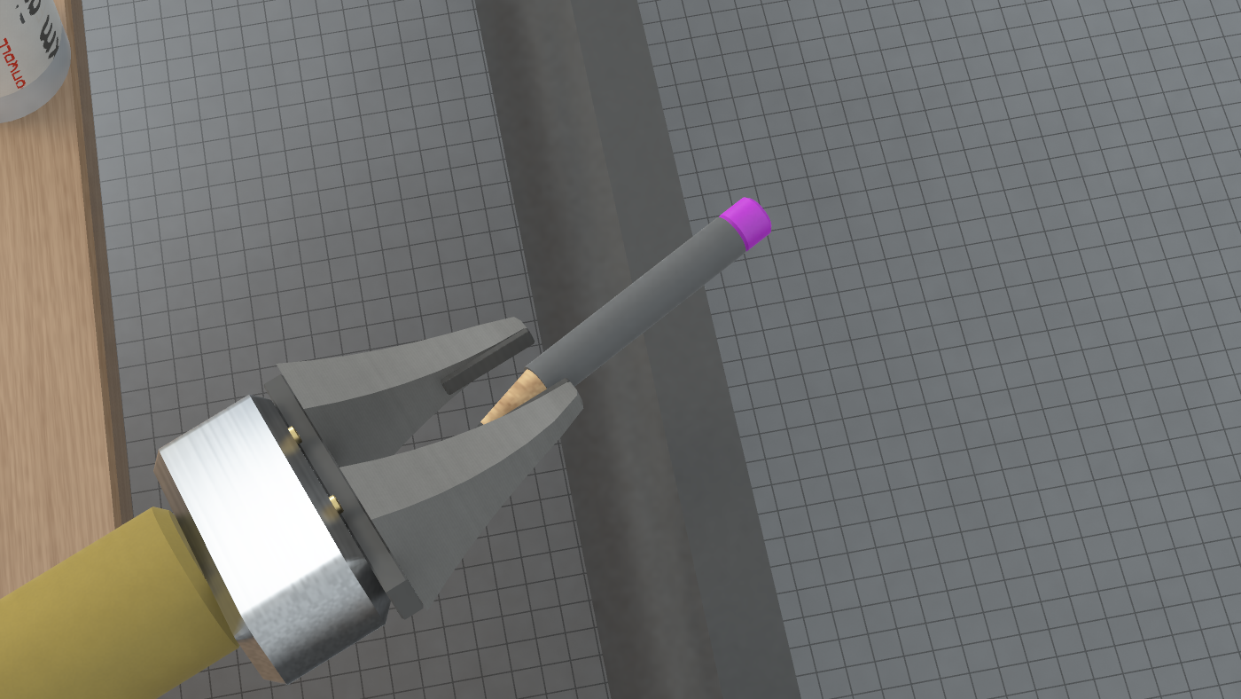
**Please give distance of the spot at x=150, y=587 from the marker located at x=641, y=304.
[A] 6.8 cm [B] 14.1 cm**
[B]

**what is distance of the spot at x=171, y=54 to the camera
[A] 157.2 cm [B] 37.6 cm [C] 76.8 cm [D] 321.6 cm**
[A]

**I'd like to know the distance between the spot at x=60, y=558 and the spot at x=355, y=410.
[A] 11.8 cm [B] 19.0 cm**
[B]

**Which object lies further away from the lens, the marker located at x=641, y=304 or the spot at x=60, y=558?
[A] the spot at x=60, y=558 [B] the marker located at x=641, y=304**
[A]

**Compute the depth of the spot at x=341, y=454 in camera coordinates.
[A] 60.8 cm [B] 13.2 cm [C] 130.6 cm [D] 28.3 cm**
[A]

**Where along the depth axis is the spot at x=355, y=410, counting from the camera?
[A] 60.3 cm [B] 102.4 cm [C] 35.5 cm**
[A]

**Looking at this photo, what's the depth of the spot at x=150, y=587?
[A] 56.8 cm [B] 10.4 cm [C] 18.4 cm [D] 32.3 cm**
[A]

